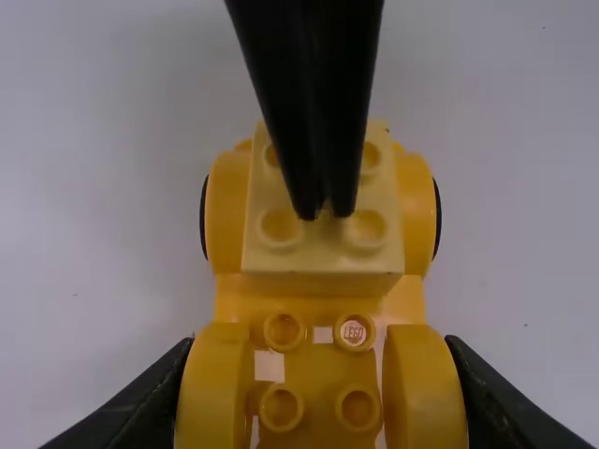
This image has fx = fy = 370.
Q1. Give the up/down error between the gripper's forward axis and the pale yellow studded brick at (323, 247), measured in the wrist camera view.
A1. 1.4 inches up

Q2. How far left/right must the TCP travel to sit in line with the pale yellow studded brick at (323, 247)?
A2. 0.1 inches to the right

